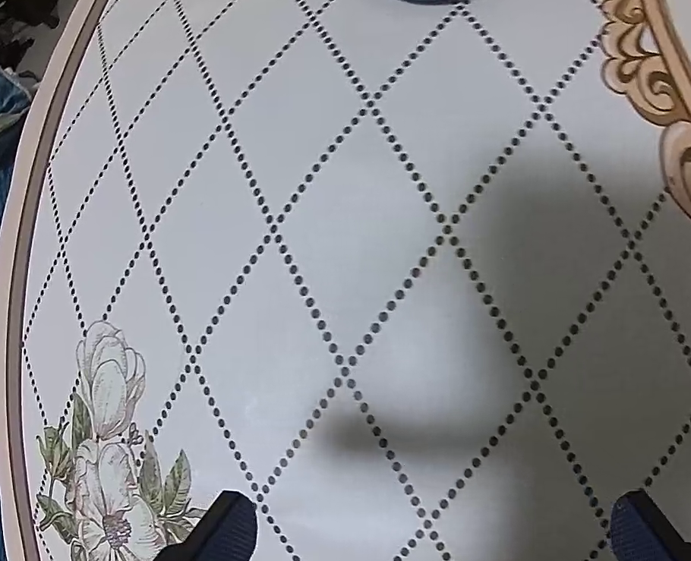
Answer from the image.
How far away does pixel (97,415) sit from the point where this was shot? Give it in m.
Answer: 0.203 metres.
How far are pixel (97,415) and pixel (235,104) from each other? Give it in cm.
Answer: 16.1 centimetres.
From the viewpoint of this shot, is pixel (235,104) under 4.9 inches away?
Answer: No.
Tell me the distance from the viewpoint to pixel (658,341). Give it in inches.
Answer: 5.4 inches.
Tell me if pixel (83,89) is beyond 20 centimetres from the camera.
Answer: Yes.
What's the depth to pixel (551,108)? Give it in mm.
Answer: 162 millimetres.
